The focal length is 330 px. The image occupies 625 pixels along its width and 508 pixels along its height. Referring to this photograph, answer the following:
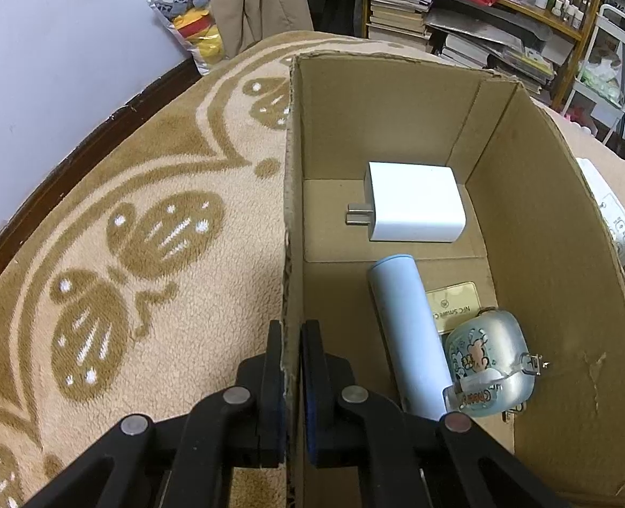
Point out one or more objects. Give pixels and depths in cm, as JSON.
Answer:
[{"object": "white square plug-in charger", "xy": [416, 204], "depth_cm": 20.2}, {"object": "open brown cardboard box", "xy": [561, 239], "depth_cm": 13.9}, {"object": "pale blue cylinder", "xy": [406, 330], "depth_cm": 17.0}, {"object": "yellowish card", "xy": [457, 304], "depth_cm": 20.0}]

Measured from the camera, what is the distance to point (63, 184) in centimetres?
84.2

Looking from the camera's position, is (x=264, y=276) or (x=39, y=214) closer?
(x=264, y=276)

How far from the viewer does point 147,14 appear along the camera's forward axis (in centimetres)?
76.7

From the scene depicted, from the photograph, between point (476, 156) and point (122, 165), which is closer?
point (476, 156)

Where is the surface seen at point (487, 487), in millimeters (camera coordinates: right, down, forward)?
(36, 47, 47)

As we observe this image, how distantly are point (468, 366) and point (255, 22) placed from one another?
1.080 meters

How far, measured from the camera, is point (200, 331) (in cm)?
20.5

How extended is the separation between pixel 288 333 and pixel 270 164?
206mm

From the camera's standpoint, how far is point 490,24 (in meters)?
0.733

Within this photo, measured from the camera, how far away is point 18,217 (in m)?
0.737

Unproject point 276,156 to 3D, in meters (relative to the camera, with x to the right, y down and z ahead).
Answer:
(-0.031, -0.085, 0.281)

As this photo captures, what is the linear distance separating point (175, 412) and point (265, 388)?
0.440 feet

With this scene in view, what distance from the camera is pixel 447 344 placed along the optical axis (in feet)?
0.571

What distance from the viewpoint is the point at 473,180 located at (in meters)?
0.234

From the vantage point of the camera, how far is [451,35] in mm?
785

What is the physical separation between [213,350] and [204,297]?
39 mm

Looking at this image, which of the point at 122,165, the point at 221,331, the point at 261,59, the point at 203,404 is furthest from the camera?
the point at 261,59
